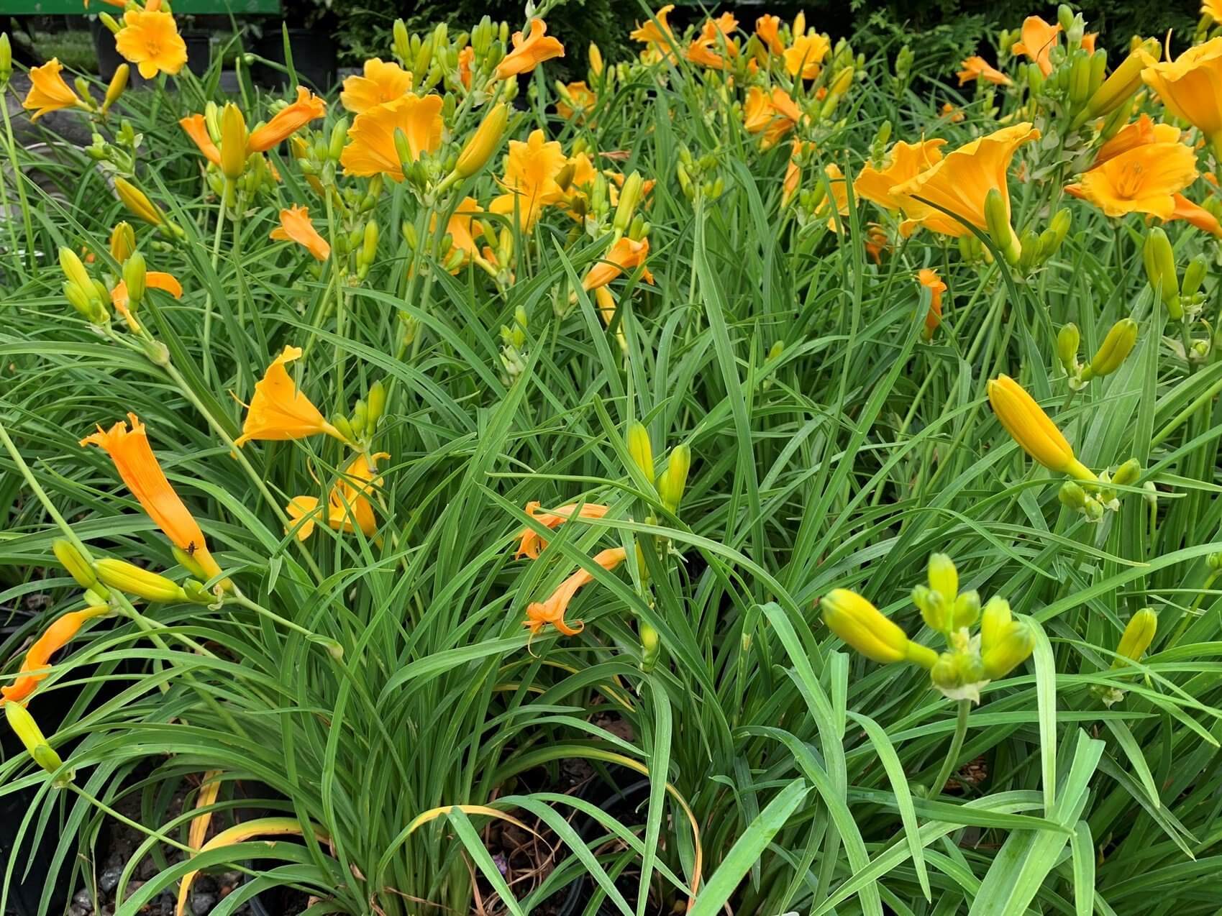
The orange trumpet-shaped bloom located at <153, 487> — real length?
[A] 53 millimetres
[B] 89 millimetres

B

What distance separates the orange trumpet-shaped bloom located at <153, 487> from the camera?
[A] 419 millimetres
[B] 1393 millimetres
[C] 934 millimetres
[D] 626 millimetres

D

